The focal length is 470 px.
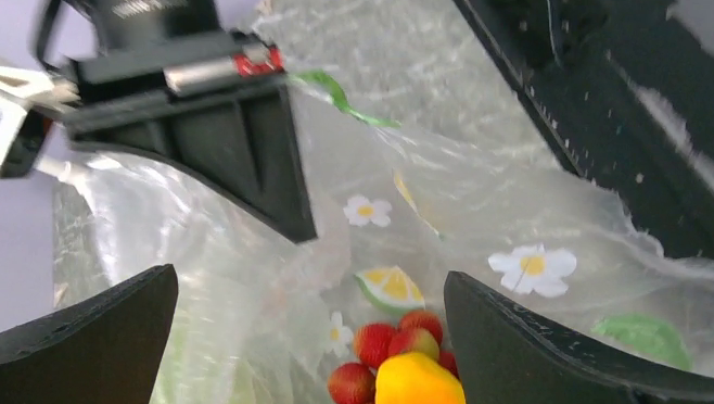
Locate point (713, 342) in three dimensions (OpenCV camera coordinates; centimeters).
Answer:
(22.8, 9.0, 30.8)

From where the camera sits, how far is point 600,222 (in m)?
0.363

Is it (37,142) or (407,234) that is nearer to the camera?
(37,142)

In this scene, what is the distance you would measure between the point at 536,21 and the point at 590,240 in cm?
20.6

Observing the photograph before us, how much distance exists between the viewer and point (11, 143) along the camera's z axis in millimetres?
212

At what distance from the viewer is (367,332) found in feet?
1.200

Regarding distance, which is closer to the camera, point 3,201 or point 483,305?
point 483,305

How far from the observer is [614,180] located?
36.8cm

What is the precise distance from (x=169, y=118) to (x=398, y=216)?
10.68 inches

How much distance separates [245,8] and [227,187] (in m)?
0.563

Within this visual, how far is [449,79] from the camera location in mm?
470

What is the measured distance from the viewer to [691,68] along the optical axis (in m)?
0.365

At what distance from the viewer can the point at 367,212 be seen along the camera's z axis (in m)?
0.466

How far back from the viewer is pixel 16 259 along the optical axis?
2.240ft

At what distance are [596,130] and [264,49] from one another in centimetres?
29.4

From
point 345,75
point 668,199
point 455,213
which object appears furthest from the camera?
point 345,75

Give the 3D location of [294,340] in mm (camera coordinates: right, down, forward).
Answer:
(-63, 139, 462)

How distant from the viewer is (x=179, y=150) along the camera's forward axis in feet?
0.713

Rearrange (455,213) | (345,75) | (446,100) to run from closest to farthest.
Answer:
(455,213) < (446,100) < (345,75)

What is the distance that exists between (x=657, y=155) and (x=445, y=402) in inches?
9.50

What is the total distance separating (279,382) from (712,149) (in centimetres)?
40.6

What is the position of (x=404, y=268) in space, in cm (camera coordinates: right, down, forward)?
(4.3, 6.1, 43.0)

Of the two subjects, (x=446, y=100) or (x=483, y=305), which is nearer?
(x=483, y=305)
